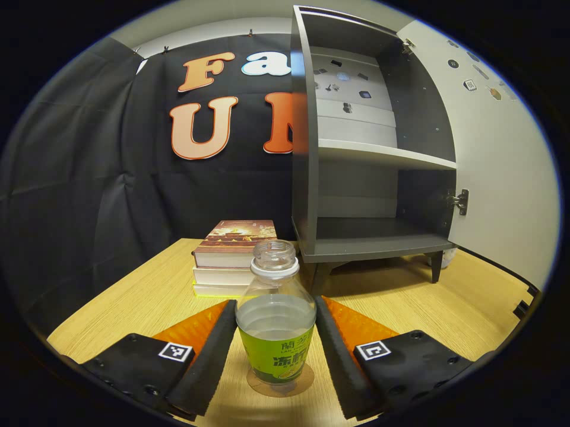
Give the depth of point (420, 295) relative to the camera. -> About 32.3 centimeters.
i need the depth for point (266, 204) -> Depth: 72.9 centimeters.
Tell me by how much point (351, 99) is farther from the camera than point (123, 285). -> By about 20.7 centimeters.
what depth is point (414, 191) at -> Approximately 48.9 centimeters.
